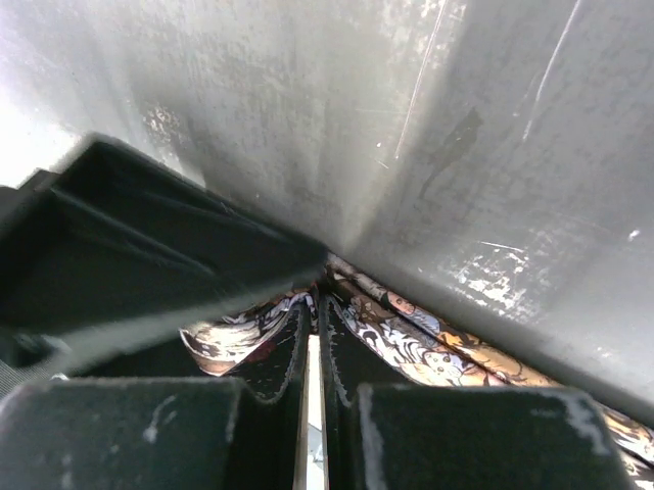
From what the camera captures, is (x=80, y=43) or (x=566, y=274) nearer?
(x=566, y=274)

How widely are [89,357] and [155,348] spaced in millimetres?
48

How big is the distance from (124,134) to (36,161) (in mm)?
114

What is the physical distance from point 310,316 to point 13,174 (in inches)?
10.21

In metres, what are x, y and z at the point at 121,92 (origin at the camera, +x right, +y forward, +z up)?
(-0.069, 0.133, 0.052)

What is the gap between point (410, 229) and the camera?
107 millimetres

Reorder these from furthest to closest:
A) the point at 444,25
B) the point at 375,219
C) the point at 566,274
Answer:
1. the point at 375,219
2. the point at 566,274
3. the point at 444,25

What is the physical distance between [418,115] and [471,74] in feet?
0.05

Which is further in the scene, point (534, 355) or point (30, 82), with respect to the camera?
point (30, 82)

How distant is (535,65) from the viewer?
6.5cm

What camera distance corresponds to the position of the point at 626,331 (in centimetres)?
9.3

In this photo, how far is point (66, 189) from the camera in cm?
11.4

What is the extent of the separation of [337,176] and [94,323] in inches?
2.84

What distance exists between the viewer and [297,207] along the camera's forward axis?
127 millimetres

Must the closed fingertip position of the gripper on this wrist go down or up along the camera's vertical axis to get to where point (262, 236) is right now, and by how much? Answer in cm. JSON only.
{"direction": "up", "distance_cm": 2.4}

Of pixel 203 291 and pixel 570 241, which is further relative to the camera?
pixel 203 291

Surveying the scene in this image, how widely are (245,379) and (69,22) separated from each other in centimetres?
12.2

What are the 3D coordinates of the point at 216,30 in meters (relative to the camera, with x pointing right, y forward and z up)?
(-0.026, 0.094, 0.052)

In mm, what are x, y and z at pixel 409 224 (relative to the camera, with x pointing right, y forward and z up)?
(22, 106, 6)

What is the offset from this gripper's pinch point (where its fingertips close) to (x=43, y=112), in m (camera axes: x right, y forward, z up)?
(-0.122, 0.026, 0.080)

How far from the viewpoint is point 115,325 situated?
10.2 cm

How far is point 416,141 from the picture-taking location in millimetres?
87

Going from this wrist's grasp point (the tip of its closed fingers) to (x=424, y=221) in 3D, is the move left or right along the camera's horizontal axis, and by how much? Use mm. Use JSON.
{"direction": "right", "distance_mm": 29}

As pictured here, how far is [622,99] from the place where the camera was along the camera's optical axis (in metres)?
0.06

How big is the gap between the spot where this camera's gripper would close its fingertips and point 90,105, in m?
0.11

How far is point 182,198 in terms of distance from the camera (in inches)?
5.10

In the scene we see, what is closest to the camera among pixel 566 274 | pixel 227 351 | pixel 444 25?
pixel 444 25
